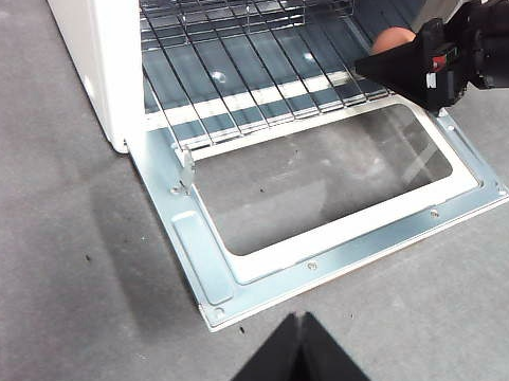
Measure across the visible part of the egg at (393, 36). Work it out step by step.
Actual span ≈ 3.6 cm
Endpoints: (373, 44), (411, 30)
Span in the image = √((411 − 373)² + (44 − 30)²) = 40 px
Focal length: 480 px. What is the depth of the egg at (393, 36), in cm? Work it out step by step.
Distance = focal length × actual span ÷ span in the image = 480 × 3.6 ÷ 40 = 43.2 cm
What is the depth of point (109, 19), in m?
0.27
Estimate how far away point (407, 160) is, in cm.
48.0
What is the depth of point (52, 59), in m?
0.43
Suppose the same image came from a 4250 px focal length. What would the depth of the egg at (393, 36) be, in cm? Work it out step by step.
Distance = focal length × actual span ÷ span in the image = 4250 × 3.6 ÷ 40 = 382.5 cm
